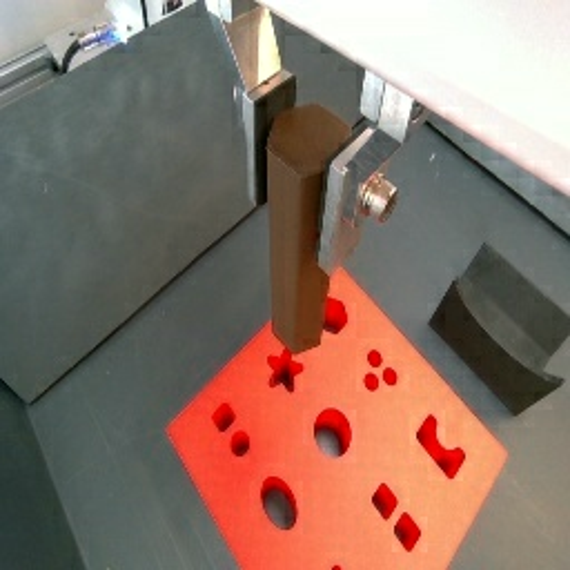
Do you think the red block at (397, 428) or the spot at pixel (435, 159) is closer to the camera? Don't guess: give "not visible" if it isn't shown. The red block at (397, 428)
